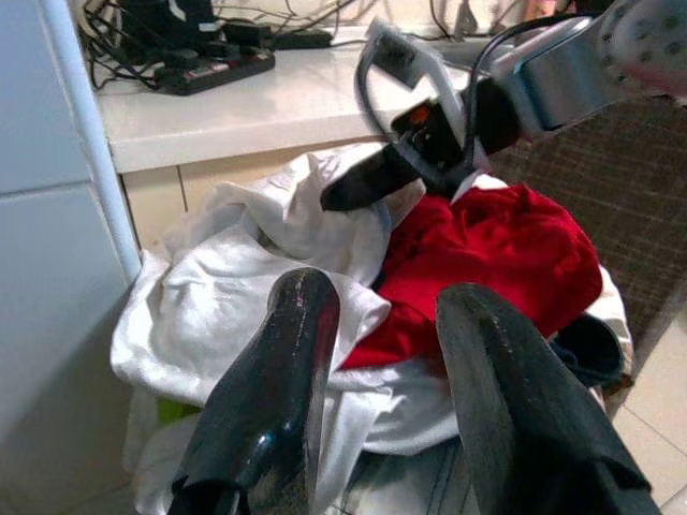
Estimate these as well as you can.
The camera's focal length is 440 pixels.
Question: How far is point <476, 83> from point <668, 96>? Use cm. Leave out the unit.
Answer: 10.8

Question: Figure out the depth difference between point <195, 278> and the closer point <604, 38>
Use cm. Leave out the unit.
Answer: 5.7

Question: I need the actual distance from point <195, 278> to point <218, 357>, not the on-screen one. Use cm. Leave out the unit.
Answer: 6.0

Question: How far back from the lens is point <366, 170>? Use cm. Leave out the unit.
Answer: 29.6

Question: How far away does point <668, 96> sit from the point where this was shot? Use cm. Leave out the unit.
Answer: 25.0

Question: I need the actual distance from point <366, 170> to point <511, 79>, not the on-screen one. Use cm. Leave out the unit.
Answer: 10.4

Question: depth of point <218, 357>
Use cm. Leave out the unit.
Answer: 26.6

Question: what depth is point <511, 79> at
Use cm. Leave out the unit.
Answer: 26.0

